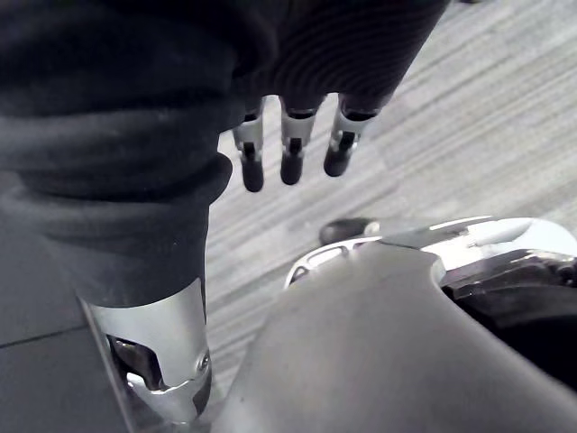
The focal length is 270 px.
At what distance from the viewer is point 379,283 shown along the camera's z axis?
5.31 inches

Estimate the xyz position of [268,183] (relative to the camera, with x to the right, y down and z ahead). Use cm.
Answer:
(-2.9, -9.9, 62.6)

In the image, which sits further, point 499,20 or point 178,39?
point 499,20

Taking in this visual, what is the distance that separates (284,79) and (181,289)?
0.06 metres

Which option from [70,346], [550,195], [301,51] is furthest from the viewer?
[550,195]

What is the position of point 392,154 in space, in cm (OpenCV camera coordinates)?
(22.6, -14.6, 55.2)

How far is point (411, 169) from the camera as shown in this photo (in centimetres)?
53.9

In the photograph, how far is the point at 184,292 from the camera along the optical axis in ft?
0.23

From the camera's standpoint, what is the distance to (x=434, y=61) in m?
0.54

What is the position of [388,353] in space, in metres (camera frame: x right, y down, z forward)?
(0.040, 0.047, 0.101)

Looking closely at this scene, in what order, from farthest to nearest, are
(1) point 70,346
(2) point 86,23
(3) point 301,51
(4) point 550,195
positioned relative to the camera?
(4) point 550,195 > (1) point 70,346 > (3) point 301,51 > (2) point 86,23

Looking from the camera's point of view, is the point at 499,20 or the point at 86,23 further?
the point at 499,20

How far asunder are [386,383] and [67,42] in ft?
0.40

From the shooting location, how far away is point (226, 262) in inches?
25.17

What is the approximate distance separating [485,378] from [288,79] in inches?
4.58

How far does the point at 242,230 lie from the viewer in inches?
24.99

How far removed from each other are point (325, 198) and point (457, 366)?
19.73 inches

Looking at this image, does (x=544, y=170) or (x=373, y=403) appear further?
(x=544, y=170)

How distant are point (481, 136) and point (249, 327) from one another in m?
0.60

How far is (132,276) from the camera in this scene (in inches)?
2.37

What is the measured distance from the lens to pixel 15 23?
0.104 feet

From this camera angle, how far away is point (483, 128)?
0.51 metres

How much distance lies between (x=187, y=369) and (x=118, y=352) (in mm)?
20
